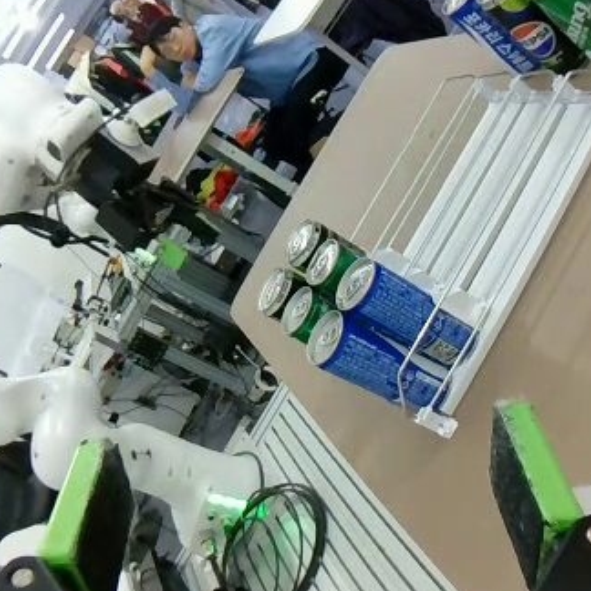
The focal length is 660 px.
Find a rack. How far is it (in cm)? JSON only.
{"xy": [475, 219], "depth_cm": 72.1}
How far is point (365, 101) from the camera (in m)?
1.186
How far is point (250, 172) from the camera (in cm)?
289.7
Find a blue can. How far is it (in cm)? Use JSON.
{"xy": [345, 349], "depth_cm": 55.8}
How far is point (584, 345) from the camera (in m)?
0.519
